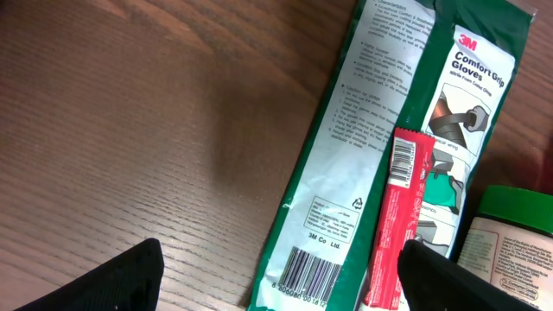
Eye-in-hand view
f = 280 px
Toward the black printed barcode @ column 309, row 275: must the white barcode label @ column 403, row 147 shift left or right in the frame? left
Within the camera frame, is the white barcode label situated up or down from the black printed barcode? up
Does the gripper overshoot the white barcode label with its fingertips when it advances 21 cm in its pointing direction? yep
